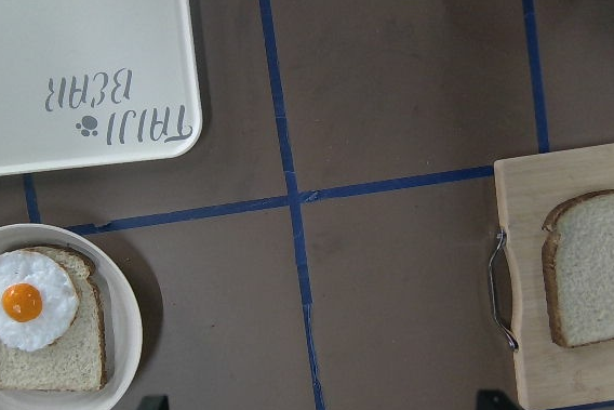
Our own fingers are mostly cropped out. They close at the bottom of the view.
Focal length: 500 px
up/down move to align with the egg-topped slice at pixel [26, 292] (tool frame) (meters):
0.03 down
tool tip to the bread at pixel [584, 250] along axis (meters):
0.29
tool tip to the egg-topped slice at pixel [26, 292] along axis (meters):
0.29
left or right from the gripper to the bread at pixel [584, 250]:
right
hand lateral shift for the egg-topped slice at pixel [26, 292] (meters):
0.24 to the left
